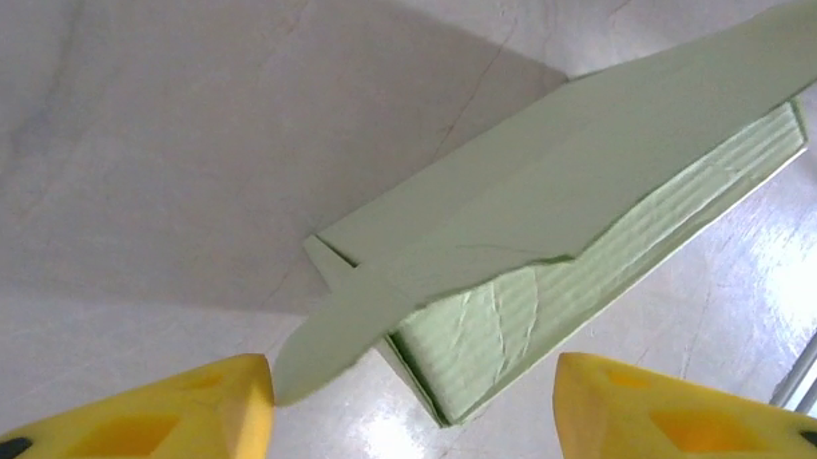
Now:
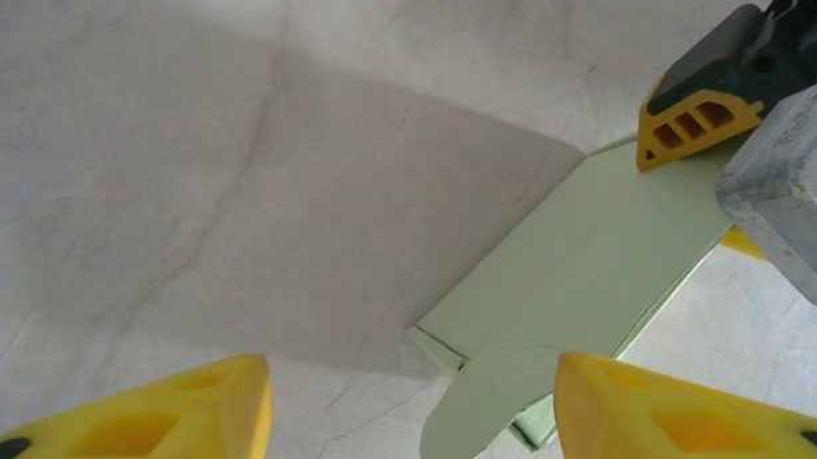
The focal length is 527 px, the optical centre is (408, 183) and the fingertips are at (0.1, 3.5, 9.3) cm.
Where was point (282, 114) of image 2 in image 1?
[111, 3]
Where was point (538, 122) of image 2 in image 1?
[476, 25]
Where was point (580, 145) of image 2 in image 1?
[528, 56]
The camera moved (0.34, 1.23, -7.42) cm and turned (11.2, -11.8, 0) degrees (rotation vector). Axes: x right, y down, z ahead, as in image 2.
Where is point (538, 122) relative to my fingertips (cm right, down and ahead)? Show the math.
Same point in image 1: (476, 25)
Lens distortion: small
Corrected for the turn = (476, 25) rotated by (-11.2, 11.8, 0) degrees = (586, 128)
Shift in x = 586 - 538 = 48 px
Pixels from centre = 586 - 408 = 178 px
Depth = (focal length × move right - pixels from centre × move ahead) / shift = (527 × 0.34 - 178 × (-7.42)) / 48 = (179.18 - (-1320.76)) / 48 = 1499.94 / 48 = 31.2 cm
Right of the camera = (x - centre x) × depth / focal length = (538 - 408) × 31.2 / 527 = 7.7 cm
Down from the camera = (y - centre y) × depth / focal length = (122 - 183) × 31.2 / 527 = -3.6 cm
Offset = (right, down, depth) - fingertips = (7.7, -3.6, 31.2) - (0.1, 3.5, 9.3) = (7.6, -7.1, 21.9) cm
Is that point where the fingertips would close? no
